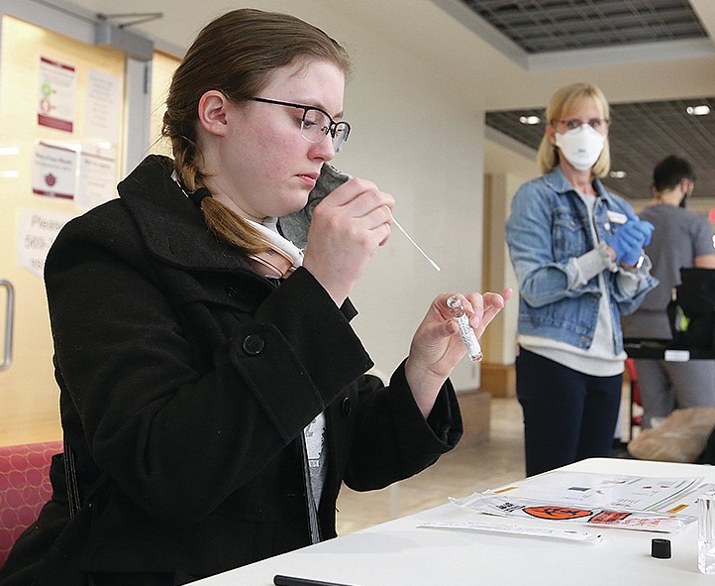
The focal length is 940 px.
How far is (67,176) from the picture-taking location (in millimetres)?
3819

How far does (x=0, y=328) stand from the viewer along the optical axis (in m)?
3.47

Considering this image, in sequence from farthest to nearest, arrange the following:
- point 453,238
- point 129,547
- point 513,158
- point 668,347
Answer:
1. point 513,158
2. point 453,238
3. point 668,347
4. point 129,547

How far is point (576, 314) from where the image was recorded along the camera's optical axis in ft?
8.67

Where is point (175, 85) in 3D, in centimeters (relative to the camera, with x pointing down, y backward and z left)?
(-28, -128, 25)

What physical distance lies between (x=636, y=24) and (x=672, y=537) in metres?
5.72

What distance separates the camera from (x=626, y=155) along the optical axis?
1076 centimetres

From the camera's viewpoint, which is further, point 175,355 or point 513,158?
point 513,158

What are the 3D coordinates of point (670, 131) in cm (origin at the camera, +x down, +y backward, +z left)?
(-162, -944, -315)

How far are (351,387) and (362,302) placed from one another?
432 centimetres

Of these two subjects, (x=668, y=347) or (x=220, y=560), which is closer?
(x=220, y=560)

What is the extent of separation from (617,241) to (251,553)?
1823 mm

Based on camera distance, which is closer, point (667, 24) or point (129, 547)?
point (129, 547)

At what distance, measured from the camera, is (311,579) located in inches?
31.1

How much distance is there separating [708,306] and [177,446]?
299cm

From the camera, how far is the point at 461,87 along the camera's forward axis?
23.8ft

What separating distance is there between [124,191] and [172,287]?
150mm

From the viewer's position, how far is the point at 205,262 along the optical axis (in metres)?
1.10

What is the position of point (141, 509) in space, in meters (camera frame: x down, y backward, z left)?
(0.24, -1.03, 0.24)

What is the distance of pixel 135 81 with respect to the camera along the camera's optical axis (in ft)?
13.7

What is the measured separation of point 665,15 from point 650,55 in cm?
53

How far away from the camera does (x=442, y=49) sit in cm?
627

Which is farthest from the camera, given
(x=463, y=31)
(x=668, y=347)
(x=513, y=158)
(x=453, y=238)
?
(x=513, y=158)
